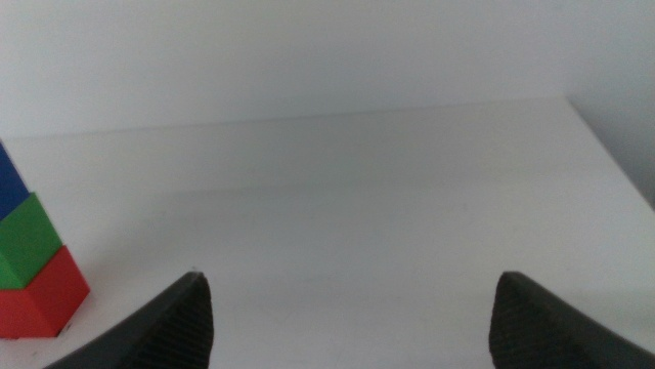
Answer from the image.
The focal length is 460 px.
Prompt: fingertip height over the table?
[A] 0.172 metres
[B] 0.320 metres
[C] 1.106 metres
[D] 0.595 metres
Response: A

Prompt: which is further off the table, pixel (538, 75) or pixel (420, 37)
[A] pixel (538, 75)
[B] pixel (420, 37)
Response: B

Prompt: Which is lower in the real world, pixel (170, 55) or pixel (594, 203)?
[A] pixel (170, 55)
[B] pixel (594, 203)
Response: B

